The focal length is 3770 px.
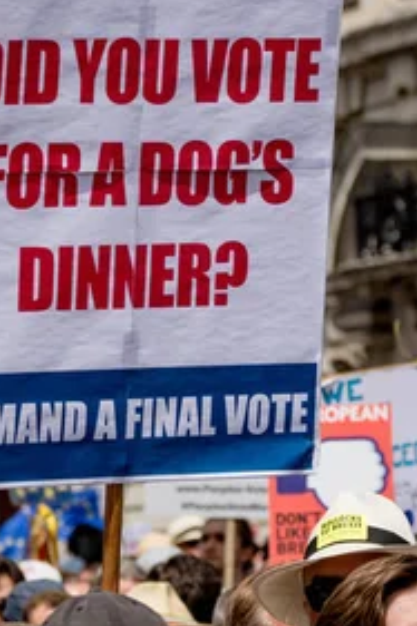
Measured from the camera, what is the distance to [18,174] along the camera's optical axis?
763 centimetres

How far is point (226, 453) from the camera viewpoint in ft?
25.9

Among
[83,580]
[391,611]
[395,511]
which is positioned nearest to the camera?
[391,611]

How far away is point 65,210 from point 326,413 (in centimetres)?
705

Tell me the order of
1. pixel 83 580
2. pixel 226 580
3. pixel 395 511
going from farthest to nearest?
pixel 83 580 > pixel 226 580 > pixel 395 511

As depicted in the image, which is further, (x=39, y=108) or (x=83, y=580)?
(x=83, y=580)

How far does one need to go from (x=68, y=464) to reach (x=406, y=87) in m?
27.5

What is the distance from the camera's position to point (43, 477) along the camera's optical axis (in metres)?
7.52

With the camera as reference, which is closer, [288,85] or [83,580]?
[288,85]

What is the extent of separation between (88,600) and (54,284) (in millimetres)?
1830

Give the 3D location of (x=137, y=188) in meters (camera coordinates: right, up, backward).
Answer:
(-0.15, 0.26, -7.78)

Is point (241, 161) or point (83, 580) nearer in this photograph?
point (241, 161)

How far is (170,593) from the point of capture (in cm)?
1165

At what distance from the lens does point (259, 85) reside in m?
7.91

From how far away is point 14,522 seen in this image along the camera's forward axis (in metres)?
26.4

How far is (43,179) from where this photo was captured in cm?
766

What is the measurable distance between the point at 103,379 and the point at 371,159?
26.8 metres

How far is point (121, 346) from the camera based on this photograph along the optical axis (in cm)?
777

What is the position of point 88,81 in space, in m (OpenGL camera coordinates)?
(-0.25, 0.48, -7.73)

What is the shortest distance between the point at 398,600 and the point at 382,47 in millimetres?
28354

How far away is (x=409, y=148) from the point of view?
3443 centimetres

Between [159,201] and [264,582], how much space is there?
1.25 m

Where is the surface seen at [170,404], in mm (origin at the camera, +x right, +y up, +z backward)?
(-78, -187, -7728)
